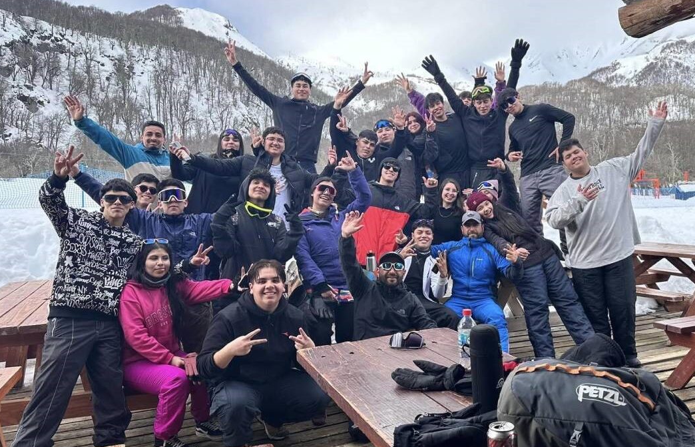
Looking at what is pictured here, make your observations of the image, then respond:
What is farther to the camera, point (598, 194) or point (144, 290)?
point (598, 194)

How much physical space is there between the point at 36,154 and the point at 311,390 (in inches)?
1095

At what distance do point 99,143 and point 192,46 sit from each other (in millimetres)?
59611

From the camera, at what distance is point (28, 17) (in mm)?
49633

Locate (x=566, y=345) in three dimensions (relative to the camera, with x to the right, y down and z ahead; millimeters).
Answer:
(2462, 1371, 4972)

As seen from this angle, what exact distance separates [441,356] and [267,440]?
1512 mm

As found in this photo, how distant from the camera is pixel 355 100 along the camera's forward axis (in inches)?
2862

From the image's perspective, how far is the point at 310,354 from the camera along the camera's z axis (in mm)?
2654

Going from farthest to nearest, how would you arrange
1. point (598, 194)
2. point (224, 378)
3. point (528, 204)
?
1. point (528, 204)
2. point (598, 194)
3. point (224, 378)

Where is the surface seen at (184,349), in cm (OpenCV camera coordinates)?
(-130, 100, 350)

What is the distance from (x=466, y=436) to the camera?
138cm

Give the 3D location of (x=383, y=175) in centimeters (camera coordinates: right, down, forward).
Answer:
(41, -55, 504)

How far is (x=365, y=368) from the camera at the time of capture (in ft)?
7.74

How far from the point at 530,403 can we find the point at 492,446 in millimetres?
160

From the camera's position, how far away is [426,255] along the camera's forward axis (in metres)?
4.49

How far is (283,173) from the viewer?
503 centimetres

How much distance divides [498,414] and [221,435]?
2.54 m

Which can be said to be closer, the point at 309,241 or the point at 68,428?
the point at 68,428

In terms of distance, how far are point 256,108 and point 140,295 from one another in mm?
53271

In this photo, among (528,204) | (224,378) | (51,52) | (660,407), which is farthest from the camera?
(51,52)

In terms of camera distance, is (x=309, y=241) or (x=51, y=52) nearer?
(x=309, y=241)

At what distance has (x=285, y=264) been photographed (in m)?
3.93

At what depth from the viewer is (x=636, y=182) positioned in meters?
31.5
